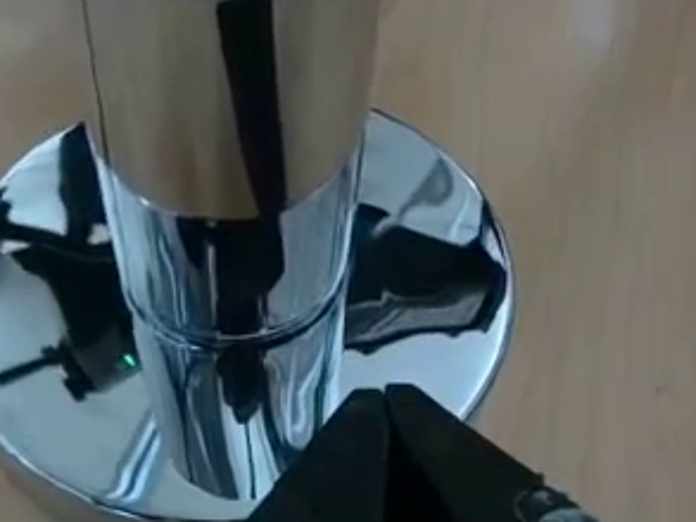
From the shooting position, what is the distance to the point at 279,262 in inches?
3.66

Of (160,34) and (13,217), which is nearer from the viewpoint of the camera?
(160,34)

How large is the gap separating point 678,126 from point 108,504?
16.0 cm

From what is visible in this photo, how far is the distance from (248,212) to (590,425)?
81mm

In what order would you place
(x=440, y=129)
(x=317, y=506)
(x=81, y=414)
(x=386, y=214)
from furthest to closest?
(x=440, y=129)
(x=386, y=214)
(x=81, y=414)
(x=317, y=506)

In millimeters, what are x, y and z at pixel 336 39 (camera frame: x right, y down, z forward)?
(-1, -22, 78)

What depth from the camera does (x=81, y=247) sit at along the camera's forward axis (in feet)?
0.40

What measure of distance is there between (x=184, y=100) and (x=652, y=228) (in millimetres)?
123

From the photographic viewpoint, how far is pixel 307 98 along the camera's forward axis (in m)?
0.08

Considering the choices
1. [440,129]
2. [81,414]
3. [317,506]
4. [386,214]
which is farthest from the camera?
[440,129]

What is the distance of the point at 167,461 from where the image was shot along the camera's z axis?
102 mm

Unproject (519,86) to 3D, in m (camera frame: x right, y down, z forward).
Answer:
(0.043, -0.044, 0.199)

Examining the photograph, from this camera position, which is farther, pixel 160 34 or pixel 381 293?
pixel 381 293

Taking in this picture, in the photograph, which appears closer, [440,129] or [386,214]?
[386,214]

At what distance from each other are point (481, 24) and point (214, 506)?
162 millimetres

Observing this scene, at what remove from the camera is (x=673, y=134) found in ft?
0.62

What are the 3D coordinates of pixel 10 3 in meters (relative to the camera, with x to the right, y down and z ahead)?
(-0.093, -0.071, 0.208)

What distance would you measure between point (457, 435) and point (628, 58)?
0.515 feet

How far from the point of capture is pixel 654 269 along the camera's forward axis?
161 mm

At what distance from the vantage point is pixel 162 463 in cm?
10.2

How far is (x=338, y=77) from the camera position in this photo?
82 mm

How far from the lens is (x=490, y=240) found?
0.14 m

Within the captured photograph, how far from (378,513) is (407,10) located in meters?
0.18
